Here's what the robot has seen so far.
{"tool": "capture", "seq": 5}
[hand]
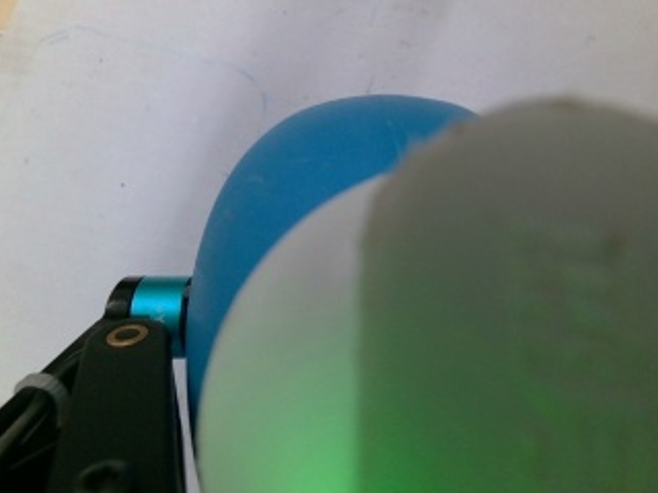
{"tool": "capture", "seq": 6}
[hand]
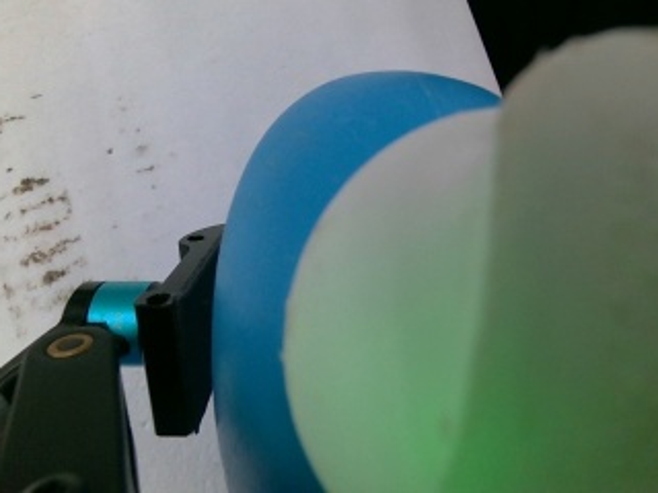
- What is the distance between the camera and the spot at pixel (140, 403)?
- From the viewpoint of this photo, the spot at pixel (140, 403) is 0.204 m away.
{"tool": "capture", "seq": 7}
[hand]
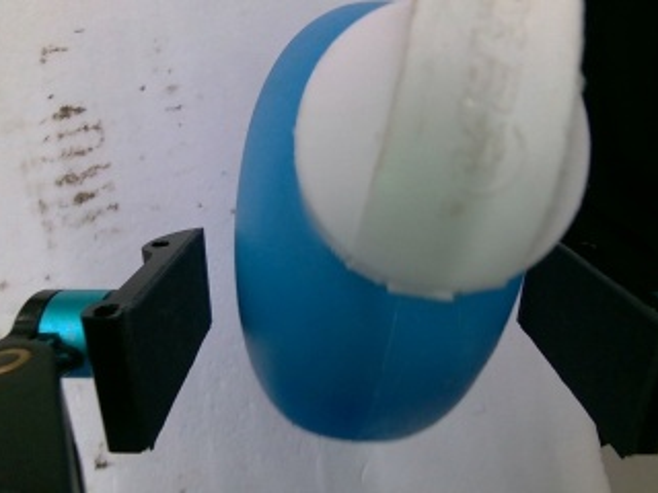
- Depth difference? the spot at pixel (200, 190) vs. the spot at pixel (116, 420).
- Along the optical axis, the spot at pixel (200, 190) lies beyond the spot at pixel (116, 420) by 0.159 m.
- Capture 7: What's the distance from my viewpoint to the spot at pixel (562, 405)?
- The camera depth at the spot at pixel (562, 405) is 0.242 m.
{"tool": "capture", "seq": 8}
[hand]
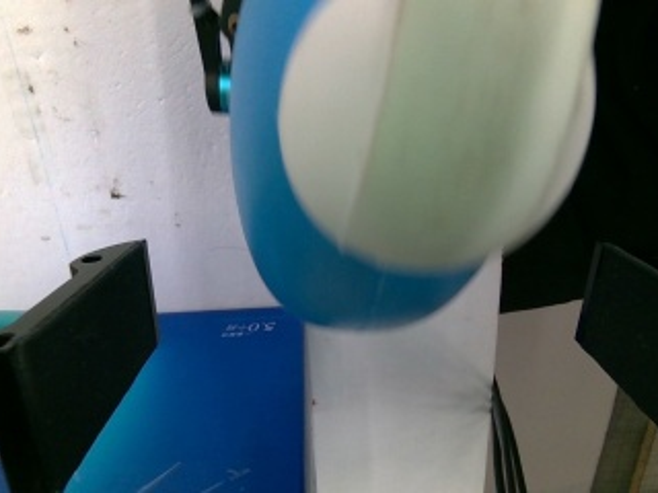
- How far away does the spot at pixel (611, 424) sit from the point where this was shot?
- The estimated depth of the spot at pixel (611, 424) from the camera is 1.228 m.
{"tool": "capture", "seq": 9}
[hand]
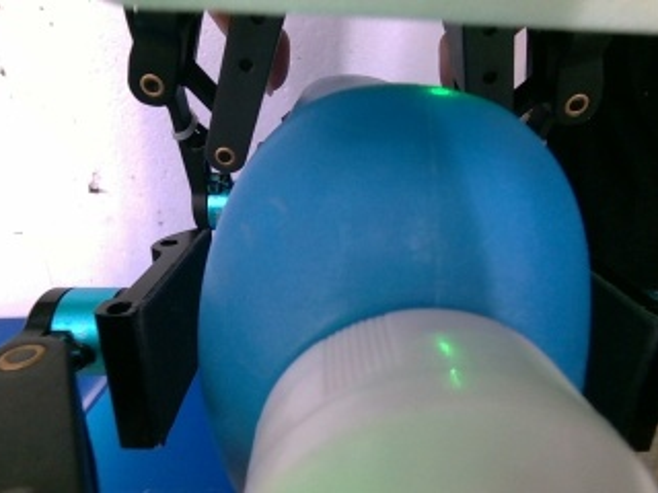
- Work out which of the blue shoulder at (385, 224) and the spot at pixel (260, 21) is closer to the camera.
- For the blue shoulder at (385, 224) versus the spot at pixel (260, 21), closer to the camera is the blue shoulder at (385, 224).
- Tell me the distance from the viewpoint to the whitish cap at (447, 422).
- The camera depth at the whitish cap at (447, 422) is 0.044 m.
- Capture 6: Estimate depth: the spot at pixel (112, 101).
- The spot at pixel (112, 101) lies at roughly 0.217 m from the camera.
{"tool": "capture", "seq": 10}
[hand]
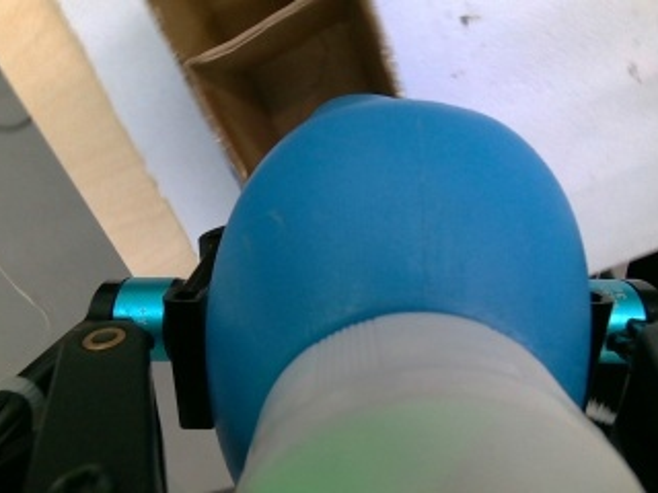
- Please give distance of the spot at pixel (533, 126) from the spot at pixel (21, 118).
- The spot at pixel (21, 118) lies at a distance from the spot at pixel (533, 126) of about 1.211 m.
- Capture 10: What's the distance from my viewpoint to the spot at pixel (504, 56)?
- The camera depth at the spot at pixel (504, 56) is 0.366 m.
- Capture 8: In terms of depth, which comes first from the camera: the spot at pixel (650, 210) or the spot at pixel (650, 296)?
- Of the spot at pixel (650, 210) and the spot at pixel (650, 296), the shallower in depth is the spot at pixel (650, 296).
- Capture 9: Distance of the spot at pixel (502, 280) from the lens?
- The camera sees the spot at pixel (502, 280) at a depth of 0.062 m.
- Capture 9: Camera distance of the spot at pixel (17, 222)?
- The z-distance from the camera to the spot at pixel (17, 222) is 0.270 m.
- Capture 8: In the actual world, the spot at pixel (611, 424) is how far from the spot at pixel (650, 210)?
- The spot at pixel (611, 424) and the spot at pixel (650, 210) sit about 1.134 m from each other.
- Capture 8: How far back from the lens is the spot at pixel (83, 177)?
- The spot at pixel (83, 177) has a depth from the camera of 0.280 m.
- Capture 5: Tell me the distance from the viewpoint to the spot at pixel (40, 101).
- The camera is separated from the spot at pixel (40, 101) by 0.313 m.
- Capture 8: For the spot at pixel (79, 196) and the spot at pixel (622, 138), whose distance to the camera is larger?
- Between the spot at pixel (79, 196) and the spot at pixel (622, 138), the object deeper in the scene is the spot at pixel (622, 138).
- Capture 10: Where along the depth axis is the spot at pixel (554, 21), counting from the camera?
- The spot at pixel (554, 21) sits 0.357 m from the camera.
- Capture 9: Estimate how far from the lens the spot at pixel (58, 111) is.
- Measured from the camera, the spot at pixel (58, 111) is 0.250 m away.
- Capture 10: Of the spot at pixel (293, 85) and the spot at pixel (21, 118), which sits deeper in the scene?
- Between the spot at pixel (21, 118) and the spot at pixel (293, 85), the one that lies farther from the camera is the spot at pixel (21, 118).
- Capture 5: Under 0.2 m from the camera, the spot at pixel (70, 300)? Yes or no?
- No.
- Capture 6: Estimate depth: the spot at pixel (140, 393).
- The camera depth at the spot at pixel (140, 393) is 0.205 m.
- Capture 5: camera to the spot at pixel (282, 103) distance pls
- Measured from the camera, the spot at pixel (282, 103) is 0.308 m away.
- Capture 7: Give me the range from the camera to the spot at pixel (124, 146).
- The spot at pixel (124, 146) lies at roughly 0.231 m from the camera.
